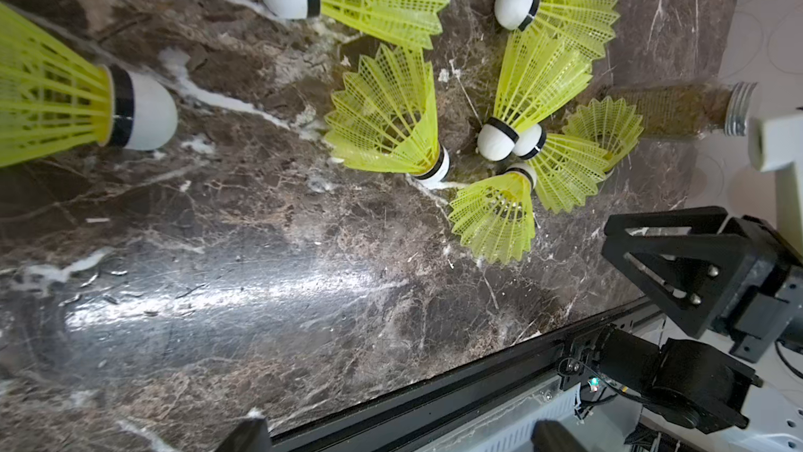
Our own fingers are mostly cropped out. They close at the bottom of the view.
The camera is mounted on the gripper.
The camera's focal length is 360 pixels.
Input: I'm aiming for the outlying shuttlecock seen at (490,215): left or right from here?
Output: Right.
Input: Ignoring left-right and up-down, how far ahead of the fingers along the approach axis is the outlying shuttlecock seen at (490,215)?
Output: 7.2 in.
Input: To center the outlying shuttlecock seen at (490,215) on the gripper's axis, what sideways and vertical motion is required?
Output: Right by 2.7 in and down by 0.9 in.
